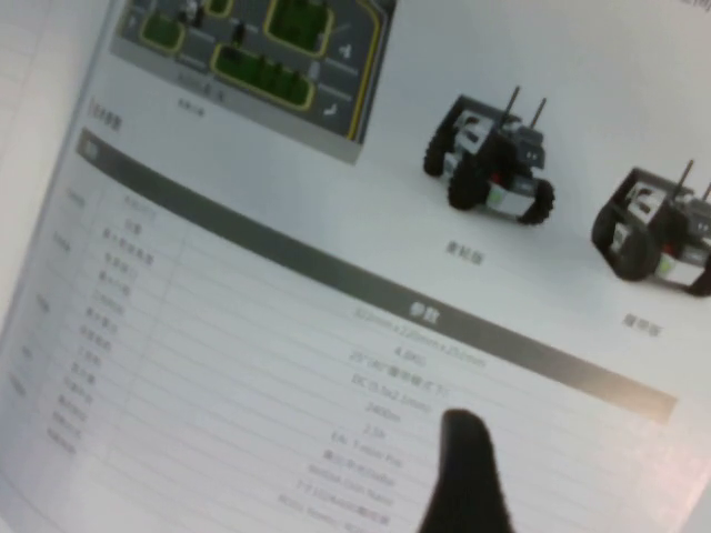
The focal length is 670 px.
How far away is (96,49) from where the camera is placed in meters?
0.196

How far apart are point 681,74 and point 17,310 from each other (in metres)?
0.195

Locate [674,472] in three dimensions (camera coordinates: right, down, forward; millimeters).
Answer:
(78, 46, 164)

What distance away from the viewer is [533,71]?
0.514 feet

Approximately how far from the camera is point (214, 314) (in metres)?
0.175

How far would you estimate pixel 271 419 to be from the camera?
176 mm

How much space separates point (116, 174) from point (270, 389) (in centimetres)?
7.3

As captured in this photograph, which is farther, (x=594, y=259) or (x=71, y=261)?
(x=71, y=261)

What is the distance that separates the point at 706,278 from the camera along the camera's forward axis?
15.6 centimetres

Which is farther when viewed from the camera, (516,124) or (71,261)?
(71,261)

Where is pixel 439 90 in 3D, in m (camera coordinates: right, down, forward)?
(0.020, -0.045, 0.160)

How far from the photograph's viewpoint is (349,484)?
6.92 inches

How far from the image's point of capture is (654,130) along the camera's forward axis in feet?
0.502

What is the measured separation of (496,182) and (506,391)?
5.1 centimetres

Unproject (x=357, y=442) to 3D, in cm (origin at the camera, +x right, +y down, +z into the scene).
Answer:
(0.1, 4.2, 17.3)

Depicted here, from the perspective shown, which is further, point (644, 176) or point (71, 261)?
point (71, 261)

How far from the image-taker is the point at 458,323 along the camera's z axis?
16.5 cm

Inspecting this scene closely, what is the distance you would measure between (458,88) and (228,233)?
67 mm

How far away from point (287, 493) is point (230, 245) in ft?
0.221

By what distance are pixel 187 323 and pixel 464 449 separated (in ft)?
0.330

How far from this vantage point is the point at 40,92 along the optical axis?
7.97 inches
